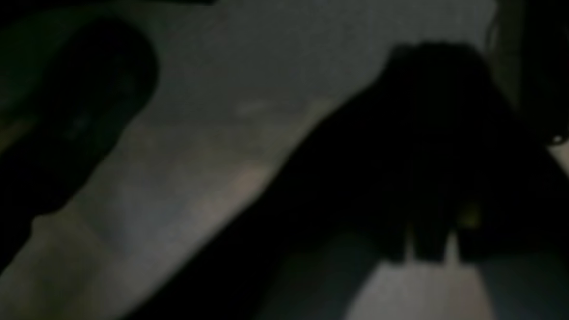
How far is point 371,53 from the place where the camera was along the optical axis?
0.67m

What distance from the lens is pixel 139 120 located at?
2.777ft

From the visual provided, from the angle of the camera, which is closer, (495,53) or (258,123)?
(495,53)

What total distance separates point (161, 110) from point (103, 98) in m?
0.10

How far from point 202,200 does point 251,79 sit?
0.27 meters

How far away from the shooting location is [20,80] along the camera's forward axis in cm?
83.9

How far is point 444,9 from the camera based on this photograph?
0.60 meters

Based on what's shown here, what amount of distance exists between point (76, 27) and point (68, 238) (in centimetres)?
45.1

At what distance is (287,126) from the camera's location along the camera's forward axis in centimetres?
78.2

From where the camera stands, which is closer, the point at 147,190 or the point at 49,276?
the point at 147,190

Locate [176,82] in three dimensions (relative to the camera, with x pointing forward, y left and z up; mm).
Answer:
(783, 144, 110)

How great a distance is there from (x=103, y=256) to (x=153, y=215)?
169 millimetres

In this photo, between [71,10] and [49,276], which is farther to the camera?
[49,276]

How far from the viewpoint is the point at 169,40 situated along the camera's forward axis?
2.437 feet

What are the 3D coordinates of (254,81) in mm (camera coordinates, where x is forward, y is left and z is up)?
(747, 38, 109)

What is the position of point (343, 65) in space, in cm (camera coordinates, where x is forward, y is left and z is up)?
(69.2, -7.8, 12.6)

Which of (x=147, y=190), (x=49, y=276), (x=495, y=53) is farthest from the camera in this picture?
(x=49, y=276)

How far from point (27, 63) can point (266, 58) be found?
332 millimetres

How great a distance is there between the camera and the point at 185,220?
0.96 meters

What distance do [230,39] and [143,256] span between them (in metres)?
0.51

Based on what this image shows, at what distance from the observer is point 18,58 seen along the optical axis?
2.670ft

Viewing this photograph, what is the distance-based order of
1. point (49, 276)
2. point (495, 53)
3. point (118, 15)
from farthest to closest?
1. point (49, 276)
2. point (118, 15)
3. point (495, 53)

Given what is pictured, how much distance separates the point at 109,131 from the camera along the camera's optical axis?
764 millimetres
